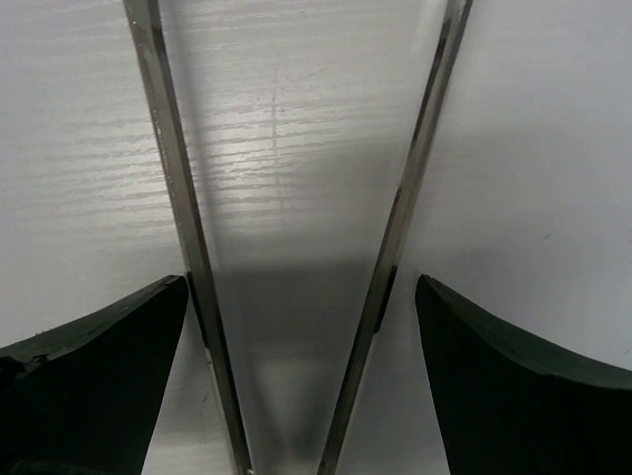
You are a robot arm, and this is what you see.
**How far off is pixel (x=279, y=13) from pixel (x=442, y=46) in cm? Just the number.**
5.4

**How far off is pixel (x=190, y=53) from whoever took this picture in cm? Just the number.**
14.2

**Please report the distance between the lens and pixel (x=442, y=46). Give it in cm. Just the number.**
14.2

**How far into the scene is pixel (x=355, y=290), counting from the camera in cm? Just the number.**
15.3

